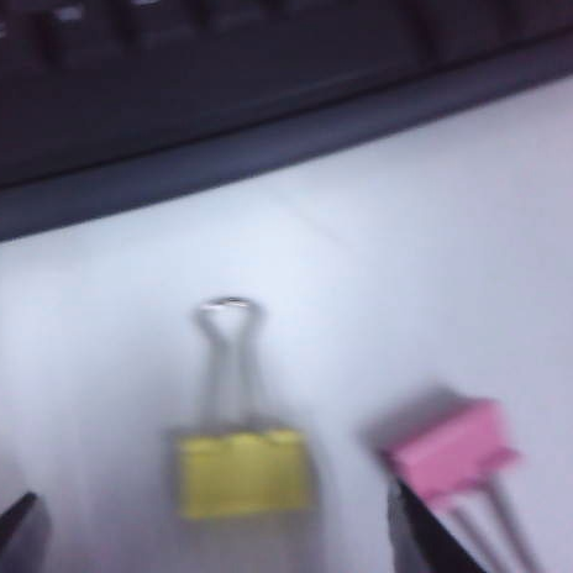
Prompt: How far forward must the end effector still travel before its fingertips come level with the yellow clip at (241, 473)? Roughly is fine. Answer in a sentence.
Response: The fingertips would come level with the yellow clip at (241, 473) after a forward move of 17 millimeters.

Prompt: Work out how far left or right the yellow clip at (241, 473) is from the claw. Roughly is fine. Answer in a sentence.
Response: The horizontal offset in the image from the tool tip to the yellow clip at (241, 473) is 3 millimeters right.

